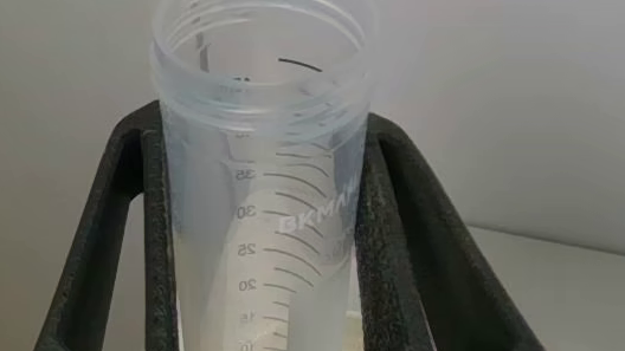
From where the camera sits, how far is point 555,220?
1.232ft

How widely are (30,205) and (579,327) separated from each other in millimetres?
418

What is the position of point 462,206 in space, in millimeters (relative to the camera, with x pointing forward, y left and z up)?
(396, -72, -15)

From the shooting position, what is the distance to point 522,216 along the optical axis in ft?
1.261

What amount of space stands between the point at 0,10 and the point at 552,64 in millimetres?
304

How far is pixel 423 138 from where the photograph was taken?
370mm

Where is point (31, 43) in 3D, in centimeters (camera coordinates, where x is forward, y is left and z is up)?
(44.0, 17.0, 8.0)

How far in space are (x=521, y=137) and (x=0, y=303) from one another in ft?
1.956

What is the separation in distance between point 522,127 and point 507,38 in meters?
0.046

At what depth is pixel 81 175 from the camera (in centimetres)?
52.5

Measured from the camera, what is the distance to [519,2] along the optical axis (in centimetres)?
30.4

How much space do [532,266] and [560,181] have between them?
0.041 m

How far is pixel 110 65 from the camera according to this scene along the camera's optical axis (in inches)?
16.71

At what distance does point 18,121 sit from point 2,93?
25 millimetres

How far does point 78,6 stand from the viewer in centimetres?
39.9

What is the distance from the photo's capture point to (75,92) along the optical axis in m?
0.460

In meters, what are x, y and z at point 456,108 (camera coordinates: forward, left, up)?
(0.350, -0.061, 0.030)

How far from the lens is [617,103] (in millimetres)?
321
